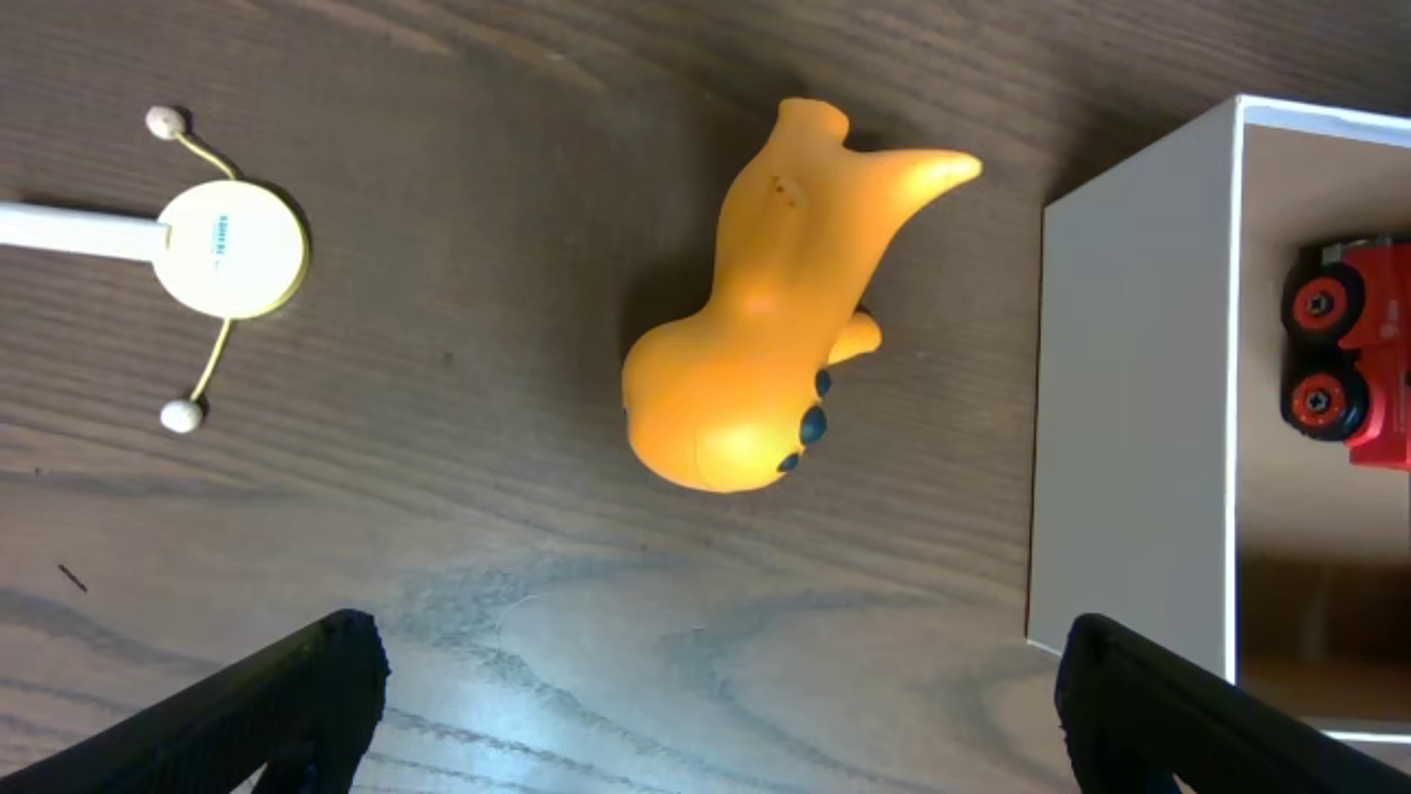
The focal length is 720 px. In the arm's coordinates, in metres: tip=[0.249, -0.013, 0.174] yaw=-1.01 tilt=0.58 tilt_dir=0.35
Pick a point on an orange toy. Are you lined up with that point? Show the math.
Orange toy: pixel (728, 382)
Going straight down, the gripper lands at: (640, 537)
Error right in the picture ≈ 0.024 m
Error up in the picture ≈ 0.053 m
Picture right, in the arm's axes = (cos(yaw), sin(yaw)) = (cos(-1.01), sin(-1.01)) = (0.532, -0.847)
Picture up, in the arm's axes = (-sin(yaw), cos(yaw)) = (0.847, 0.532)
Move = error right × picture right + error up × picture up = 0.024 × (0.532, -0.847) + 0.053 × (0.847, 0.532) = (0.058, 0.008) m
Target = tip + move = (0.249, -0.013) + (0.058, 0.008) = (0.307, -0.005) m
Length of the move = √(0.058² + 0.008²) = 0.059 m
Lined up (within 0.02 m)? 0.059 ≥ 0.02, so no
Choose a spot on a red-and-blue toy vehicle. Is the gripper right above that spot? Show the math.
Red-and-blue toy vehicle: pixel (1345, 290)
Going straight down, the gripper lands at: (640, 537)
Error right in the picture ≈ 0.287 m
Error up in the picture ≈ 0.103 m
Picture right, in the arm's axes = (cos(yaw), sin(yaw)) = (cos(-1.01), sin(-1.01)) = (0.532, -0.847)
Picture up, in the arm's axes = (-sin(yaw), cos(yaw)) = (0.847, 0.532)
Move = error right × picture right + error up × picture up = 0.287 × (0.532, -0.847) + 0.103 × (0.847, 0.532) = (0.240, -0.188) m
Target = tip + move = (0.249, -0.013) + (0.240, -0.188) = (0.489, -0.201) m
Length of the move = √(0.240² + (-0.188)²) = 0.305 m
Lined up (within 0.02 m)? 0.305 ≥ 0.02, so no
